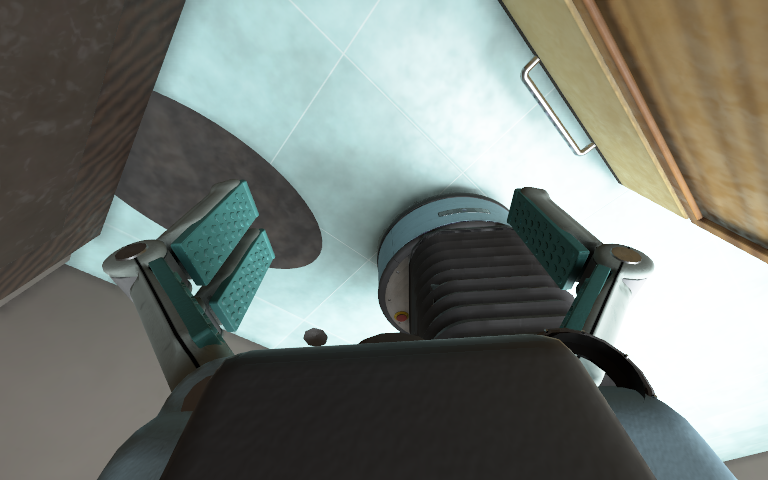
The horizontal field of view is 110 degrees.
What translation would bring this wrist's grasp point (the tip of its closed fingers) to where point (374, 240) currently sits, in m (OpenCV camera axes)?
(-0.035, 0.015, 0.853)

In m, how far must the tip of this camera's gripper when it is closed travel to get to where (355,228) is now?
0.829

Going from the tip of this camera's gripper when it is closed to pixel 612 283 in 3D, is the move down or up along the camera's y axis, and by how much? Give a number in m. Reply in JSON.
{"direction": "down", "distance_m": 0.025}

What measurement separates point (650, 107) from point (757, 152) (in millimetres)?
165

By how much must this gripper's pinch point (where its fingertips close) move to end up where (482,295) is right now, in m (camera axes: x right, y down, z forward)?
(0.179, 0.115, 0.363)

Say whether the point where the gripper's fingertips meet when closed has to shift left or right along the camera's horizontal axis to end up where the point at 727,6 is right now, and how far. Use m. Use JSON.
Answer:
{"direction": "right", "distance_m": 0.347}

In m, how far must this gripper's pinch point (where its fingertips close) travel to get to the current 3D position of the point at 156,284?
0.090

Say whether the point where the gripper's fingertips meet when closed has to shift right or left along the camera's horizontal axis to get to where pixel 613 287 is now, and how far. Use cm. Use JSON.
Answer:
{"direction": "right", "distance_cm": 6.3}

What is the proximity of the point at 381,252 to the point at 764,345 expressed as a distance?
2148 mm

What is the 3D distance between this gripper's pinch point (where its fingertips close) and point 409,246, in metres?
0.581

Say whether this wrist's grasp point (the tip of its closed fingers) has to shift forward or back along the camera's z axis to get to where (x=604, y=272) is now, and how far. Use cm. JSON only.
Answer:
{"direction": "back", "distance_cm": 5.2}

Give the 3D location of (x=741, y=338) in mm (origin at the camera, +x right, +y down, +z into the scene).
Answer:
(1827, 503, 1385)

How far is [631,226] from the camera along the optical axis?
97.7cm

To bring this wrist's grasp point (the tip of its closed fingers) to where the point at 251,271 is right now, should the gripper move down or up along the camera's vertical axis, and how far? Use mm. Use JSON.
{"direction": "down", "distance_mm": 27}

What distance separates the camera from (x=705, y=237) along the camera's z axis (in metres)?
1.013

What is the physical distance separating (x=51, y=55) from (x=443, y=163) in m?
0.807

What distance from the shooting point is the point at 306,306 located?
1.175m

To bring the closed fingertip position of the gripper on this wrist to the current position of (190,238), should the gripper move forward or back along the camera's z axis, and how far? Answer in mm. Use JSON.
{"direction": "back", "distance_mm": 47}

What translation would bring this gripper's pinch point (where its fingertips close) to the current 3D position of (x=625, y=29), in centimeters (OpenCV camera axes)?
(35.6, -29.7, 26.8)

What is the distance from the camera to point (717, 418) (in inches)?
76.12
